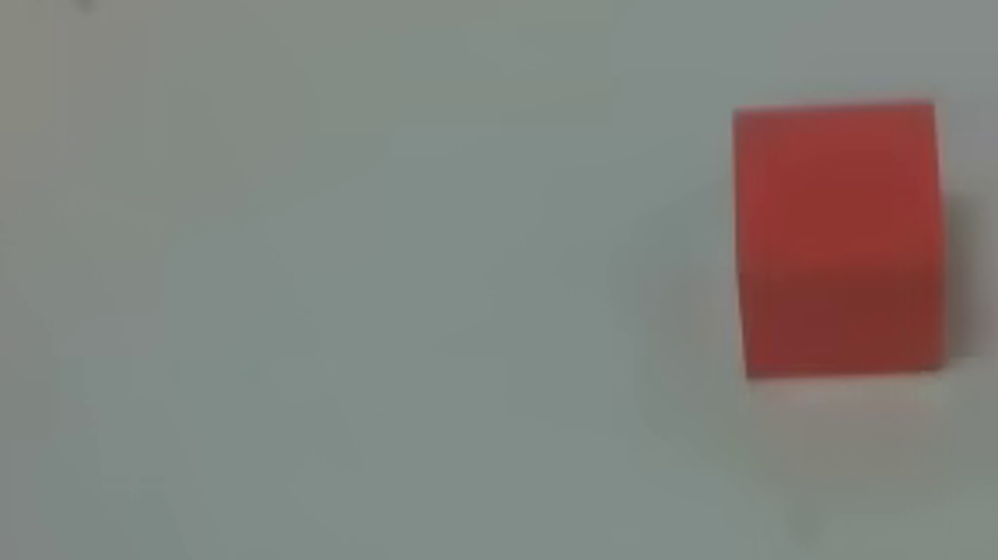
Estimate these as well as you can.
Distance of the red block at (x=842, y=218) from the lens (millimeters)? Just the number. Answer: 401
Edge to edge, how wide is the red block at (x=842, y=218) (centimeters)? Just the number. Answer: 3.9
